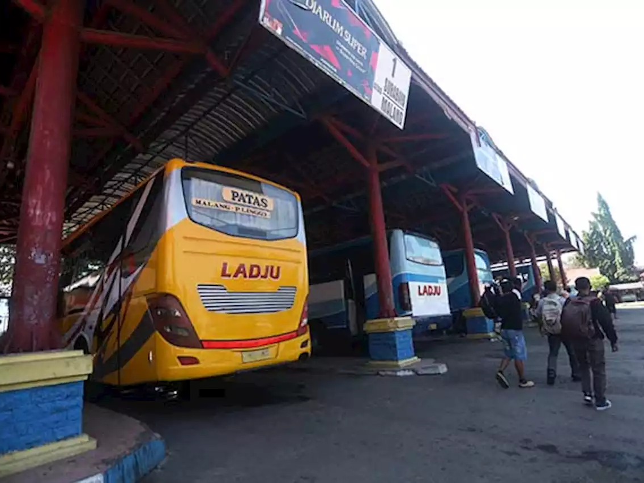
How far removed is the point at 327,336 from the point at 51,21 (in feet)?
27.3

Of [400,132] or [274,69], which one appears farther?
[400,132]

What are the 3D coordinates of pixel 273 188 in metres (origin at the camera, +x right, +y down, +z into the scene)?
(-0.69, -0.77, 5.89)

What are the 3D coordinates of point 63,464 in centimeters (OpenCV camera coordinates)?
(-180, 155, 290)

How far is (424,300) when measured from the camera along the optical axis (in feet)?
32.0

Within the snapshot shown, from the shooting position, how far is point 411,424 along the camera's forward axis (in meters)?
4.31

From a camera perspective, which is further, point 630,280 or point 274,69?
point 630,280

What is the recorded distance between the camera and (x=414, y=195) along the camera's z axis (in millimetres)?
13788

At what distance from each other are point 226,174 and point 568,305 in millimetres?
4654

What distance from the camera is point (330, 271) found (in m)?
10.9

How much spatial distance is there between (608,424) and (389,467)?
94.5 inches

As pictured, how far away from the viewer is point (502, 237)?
19.3 meters

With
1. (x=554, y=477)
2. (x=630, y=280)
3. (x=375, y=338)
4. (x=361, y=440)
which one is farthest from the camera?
(x=630, y=280)

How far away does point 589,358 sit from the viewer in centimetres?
467

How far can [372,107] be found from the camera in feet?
17.5

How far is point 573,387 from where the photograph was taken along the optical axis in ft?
18.3

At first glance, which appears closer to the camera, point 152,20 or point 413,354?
point 152,20

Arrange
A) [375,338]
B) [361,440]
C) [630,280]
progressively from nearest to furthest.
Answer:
[361,440]
[375,338]
[630,280]

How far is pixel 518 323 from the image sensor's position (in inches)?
235

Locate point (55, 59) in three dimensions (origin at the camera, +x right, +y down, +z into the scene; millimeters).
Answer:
(-2454, -1681, 3836)

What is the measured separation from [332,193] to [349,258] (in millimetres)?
2540

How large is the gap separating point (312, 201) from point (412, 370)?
6.63 metres

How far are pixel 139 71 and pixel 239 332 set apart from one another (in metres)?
4.82
